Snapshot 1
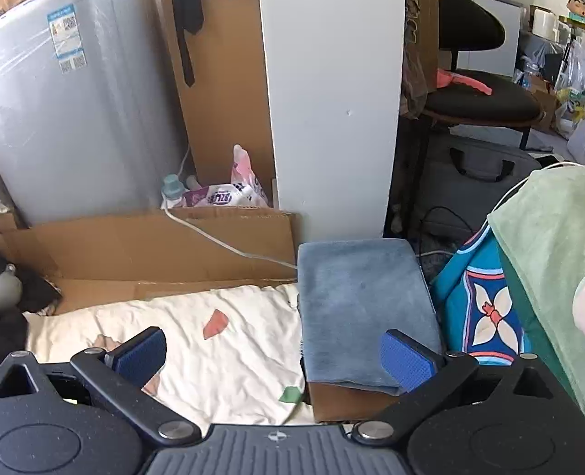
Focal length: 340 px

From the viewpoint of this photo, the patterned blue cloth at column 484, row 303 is 51.0 centimeters away.
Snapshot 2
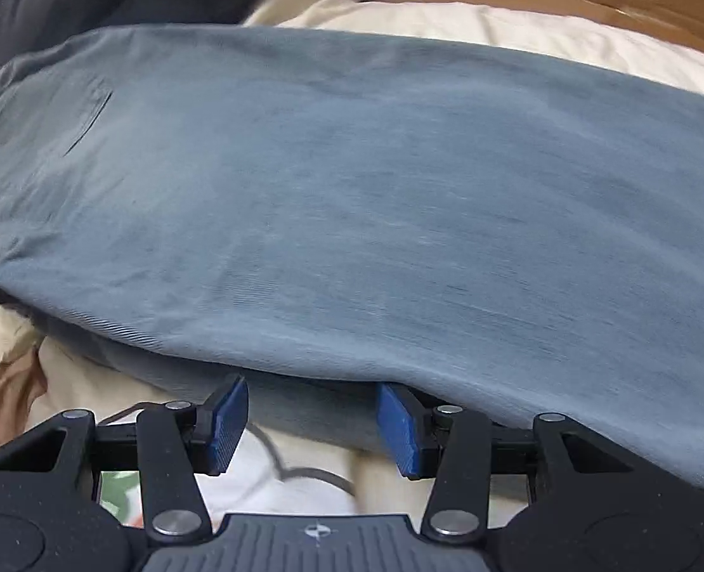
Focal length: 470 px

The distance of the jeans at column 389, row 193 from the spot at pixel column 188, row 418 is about 17.2 centimeters.
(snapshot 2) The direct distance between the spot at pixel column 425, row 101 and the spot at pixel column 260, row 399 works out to 20.3 centimeters.
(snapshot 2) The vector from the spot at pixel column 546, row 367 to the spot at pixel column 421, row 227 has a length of 8.9 centimeters.
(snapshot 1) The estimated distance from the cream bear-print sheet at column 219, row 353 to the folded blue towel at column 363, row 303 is 33.0 centimeters.
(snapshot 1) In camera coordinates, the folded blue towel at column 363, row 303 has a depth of 61.3 centimeters.
